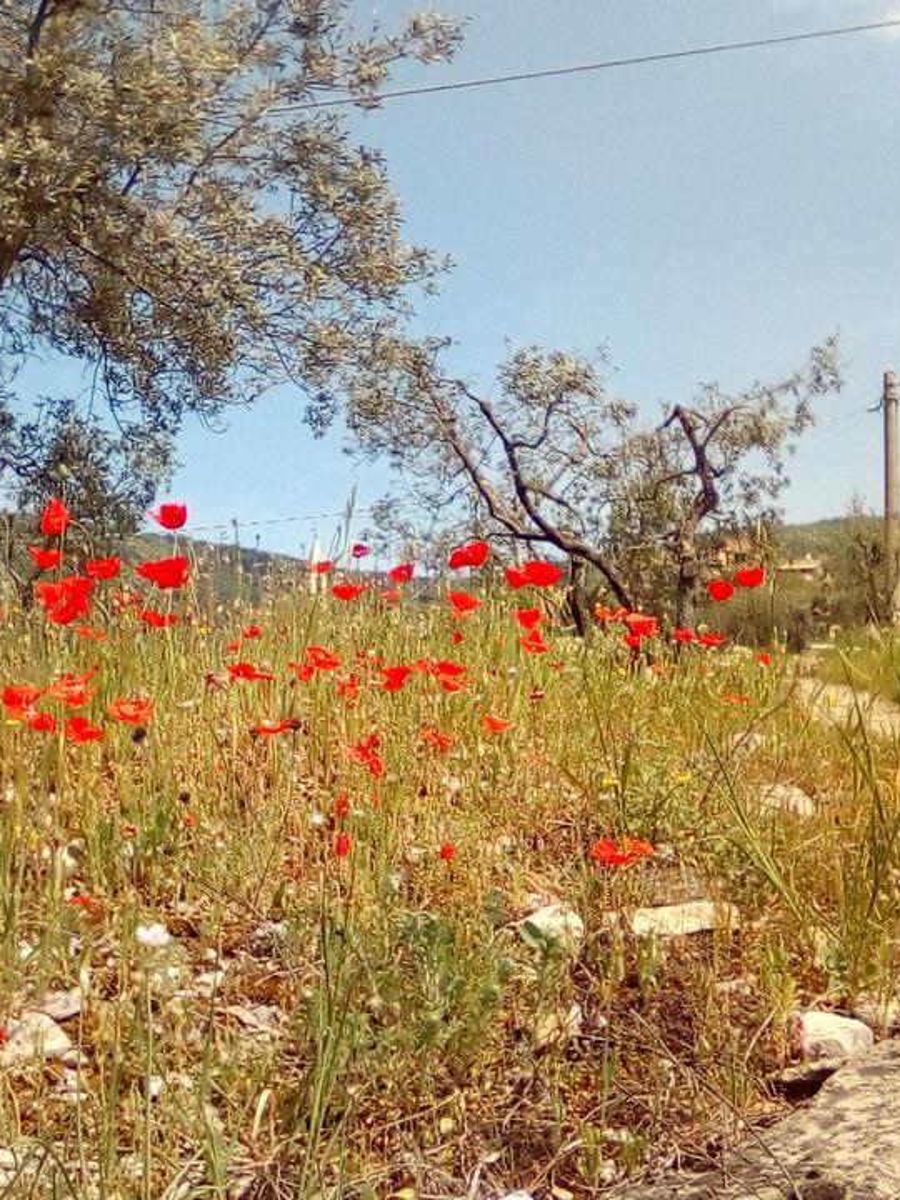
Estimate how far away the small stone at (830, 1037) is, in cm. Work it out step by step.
Edges: (795, 1036), (875, 1037)
Actual span ≈ 16.7 cm
Span in the image = √((875 − 795)² + (1037 − 1036)²) = 80 px
Focal length ≈ 1170 px
Depth = focal length × actual span / span in the image = 1170 × 16.7 / 80 = 244.2 cm
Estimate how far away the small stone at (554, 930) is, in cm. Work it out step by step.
Edges: (515, 926), (585, 926)
Actual span ≈ 15.8 cm
Span in the image = 585 − 515 = 70 px
Depth = focal length × actual span / span in the image = 1170 × 15.8 / 70 = 264.1 cm
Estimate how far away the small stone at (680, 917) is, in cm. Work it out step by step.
Edges: (627, 928), (734, 912)
Actual span ≈ 26.6 cm
Span in the image = √((734 − 627)² + (928 − 912)²) = 108 px
Depth = focal length × actual span / span in the image = 1170 × 26.6 / 108 = 288.2 cm
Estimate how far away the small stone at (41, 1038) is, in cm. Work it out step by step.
Edges: (2, 1044), (72, 1044)
Actual span ≈ 14.6 cm
Span in the image = 72 − 2 = 70 px
Depth = focal length × actual span / span in the image = 1170 × 14.6 / 70 = 244.0 cm
